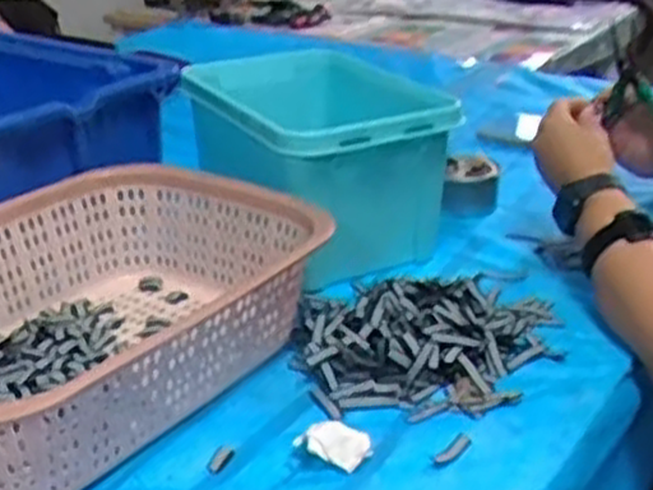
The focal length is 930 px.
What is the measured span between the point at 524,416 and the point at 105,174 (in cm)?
42.5

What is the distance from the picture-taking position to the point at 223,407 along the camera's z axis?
693 millimetres

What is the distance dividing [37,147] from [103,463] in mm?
336

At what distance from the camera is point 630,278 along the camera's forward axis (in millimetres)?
719

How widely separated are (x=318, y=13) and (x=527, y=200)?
0.89 metres

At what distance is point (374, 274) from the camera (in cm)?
84.9

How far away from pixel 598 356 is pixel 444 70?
2.386ft

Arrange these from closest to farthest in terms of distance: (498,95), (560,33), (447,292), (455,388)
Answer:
(455,388) → (447,292) → (498,95) → (560,33)

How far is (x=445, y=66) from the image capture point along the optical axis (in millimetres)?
1380

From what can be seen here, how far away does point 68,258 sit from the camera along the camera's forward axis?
2.701ft

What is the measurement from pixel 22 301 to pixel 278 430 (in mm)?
273

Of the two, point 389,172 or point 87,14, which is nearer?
point 389,172

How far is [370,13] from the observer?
1.75 metres

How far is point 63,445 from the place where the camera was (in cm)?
56.9

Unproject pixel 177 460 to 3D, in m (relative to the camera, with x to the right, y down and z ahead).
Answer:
(-0.103, 0.149, 0.641)

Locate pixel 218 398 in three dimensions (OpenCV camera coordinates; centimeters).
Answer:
(-8.2, 11.6, 70.2)

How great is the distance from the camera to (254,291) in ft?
2.21

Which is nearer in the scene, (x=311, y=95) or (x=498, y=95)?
(x=311, y=95)

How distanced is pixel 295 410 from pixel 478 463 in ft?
0.46

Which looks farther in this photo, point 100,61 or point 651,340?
point 100,61

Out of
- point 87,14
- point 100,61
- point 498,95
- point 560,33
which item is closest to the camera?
point 100,61

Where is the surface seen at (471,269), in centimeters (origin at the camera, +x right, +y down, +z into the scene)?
(13.2, 2.3, 85.1)

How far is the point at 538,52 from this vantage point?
1.58 m
